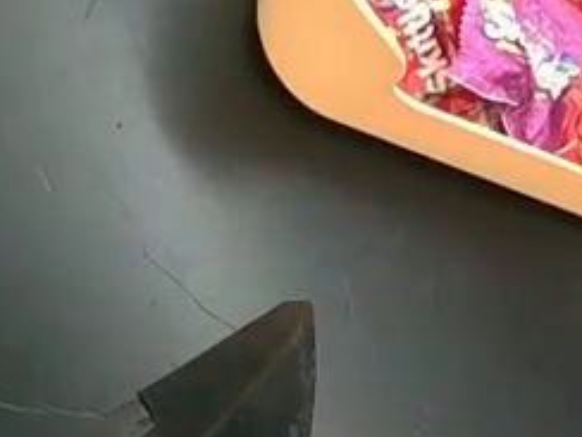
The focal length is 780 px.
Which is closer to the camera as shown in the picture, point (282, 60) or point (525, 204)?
point (282, 60)

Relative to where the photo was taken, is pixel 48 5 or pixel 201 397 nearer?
pixel 201 397

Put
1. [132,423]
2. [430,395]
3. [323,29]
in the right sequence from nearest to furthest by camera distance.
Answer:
[132,423] → [323,29] → [430,395]

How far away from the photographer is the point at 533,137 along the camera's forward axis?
1.021ft

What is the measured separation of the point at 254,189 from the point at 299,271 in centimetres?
3.8

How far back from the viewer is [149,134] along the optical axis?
0.311 m

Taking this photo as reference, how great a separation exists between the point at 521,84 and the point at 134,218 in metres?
0.158

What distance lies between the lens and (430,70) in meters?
0.299

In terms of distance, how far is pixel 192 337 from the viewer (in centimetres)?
30.7

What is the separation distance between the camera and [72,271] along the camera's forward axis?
296 mm

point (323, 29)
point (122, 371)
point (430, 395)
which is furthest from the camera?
point (430, 395)

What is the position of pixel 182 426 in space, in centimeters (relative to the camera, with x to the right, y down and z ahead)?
(-0.9, 1.9, 7.2)

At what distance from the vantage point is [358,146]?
34.0 centimetres

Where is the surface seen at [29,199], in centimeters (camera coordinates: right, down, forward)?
(-9.1, -0.7, 29.5)

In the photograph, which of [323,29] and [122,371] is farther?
[122,371]

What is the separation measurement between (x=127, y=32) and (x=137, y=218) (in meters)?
0.073

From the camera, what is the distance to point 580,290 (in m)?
0.369

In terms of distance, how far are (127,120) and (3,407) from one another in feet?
0.362

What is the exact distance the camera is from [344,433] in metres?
0.320

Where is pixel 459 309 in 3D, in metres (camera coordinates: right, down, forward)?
(0.077, 0.041, 0.345)

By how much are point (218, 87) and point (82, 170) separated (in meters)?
0.062

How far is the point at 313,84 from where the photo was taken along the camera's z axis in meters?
0.295

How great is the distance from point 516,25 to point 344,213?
106 mm
